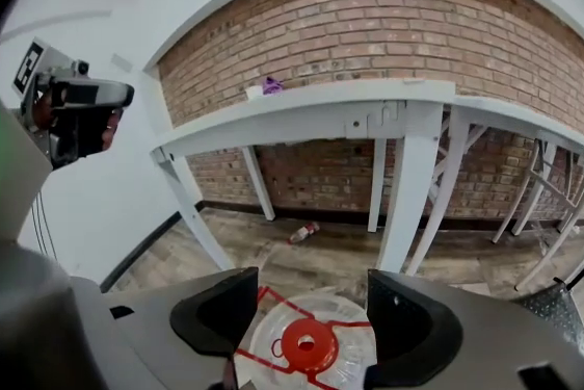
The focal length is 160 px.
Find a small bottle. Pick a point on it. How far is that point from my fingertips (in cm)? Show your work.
Where the fingertips would meet: at (299, 268), depth ≈ 10.7 cm
Small bottle: at (303, 232), depth ≈ 93.5 cm
Ahead = object depth − fingertip depth = 93.5 − 10.7 = 82.8 cm
Right of the fingertips ≈ -2.5 cm
Down from the fingertips ≈ 17.2 cm
Total distance = √(ahead² + right² + down²) = √(82.8² + (-2.5)² + 17.2²) = 84.6 cm
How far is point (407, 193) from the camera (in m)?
0.219
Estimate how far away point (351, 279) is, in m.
0.685
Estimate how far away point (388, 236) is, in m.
0.283
